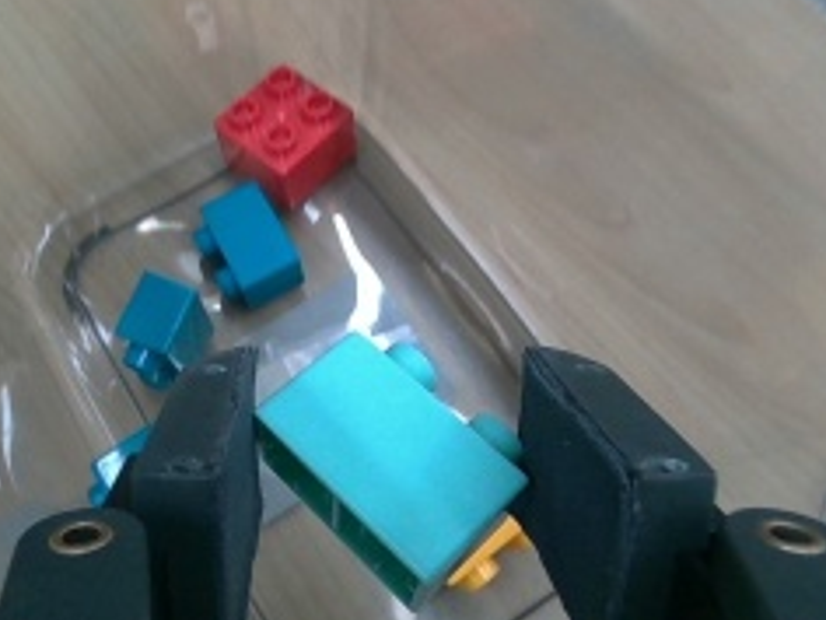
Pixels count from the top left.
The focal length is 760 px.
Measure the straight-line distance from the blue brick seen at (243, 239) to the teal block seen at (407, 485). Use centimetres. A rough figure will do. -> 14
